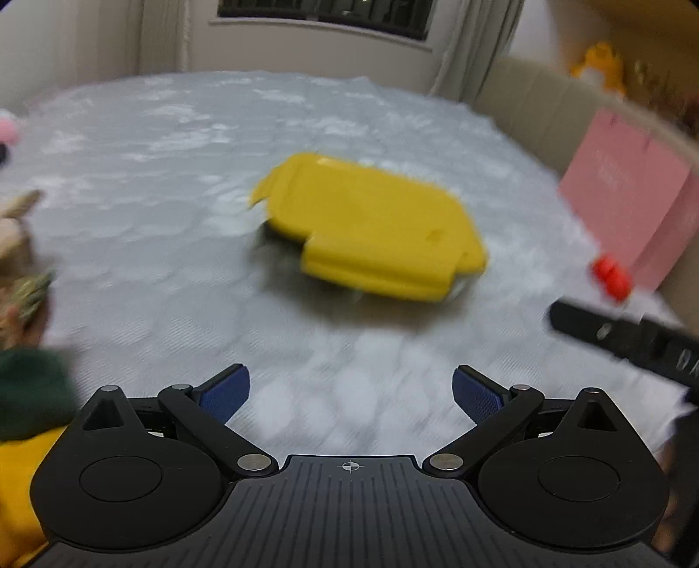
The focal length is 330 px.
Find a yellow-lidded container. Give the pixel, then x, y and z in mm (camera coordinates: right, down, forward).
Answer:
(371, 227), at (18, -49, 263)

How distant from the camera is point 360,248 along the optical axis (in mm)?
238

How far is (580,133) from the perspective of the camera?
703 millimetres

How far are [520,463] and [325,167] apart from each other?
30.6cm

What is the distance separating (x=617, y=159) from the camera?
0.45 m

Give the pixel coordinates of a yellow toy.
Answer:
(599, 66)

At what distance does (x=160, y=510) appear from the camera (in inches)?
1.60

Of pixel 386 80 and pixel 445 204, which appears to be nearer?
pixel 445 204

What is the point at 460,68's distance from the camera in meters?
1.64

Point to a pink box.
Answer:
[634,210]

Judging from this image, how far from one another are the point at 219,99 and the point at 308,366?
780mm

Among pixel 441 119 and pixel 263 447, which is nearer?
pixel 263 447

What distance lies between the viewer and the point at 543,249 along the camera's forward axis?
0.45 m

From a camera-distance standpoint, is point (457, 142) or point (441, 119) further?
point (441, 119)

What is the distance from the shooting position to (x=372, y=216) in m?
0.28

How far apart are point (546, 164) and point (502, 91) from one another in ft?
1.52

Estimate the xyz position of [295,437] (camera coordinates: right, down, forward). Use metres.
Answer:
(-0.036, 0.098, 0.198)

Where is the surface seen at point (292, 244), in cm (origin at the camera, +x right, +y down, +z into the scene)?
(-4.4, -3.3, 24.3)

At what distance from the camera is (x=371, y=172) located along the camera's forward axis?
328 millimetres

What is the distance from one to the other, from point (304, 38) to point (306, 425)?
7.215 ft
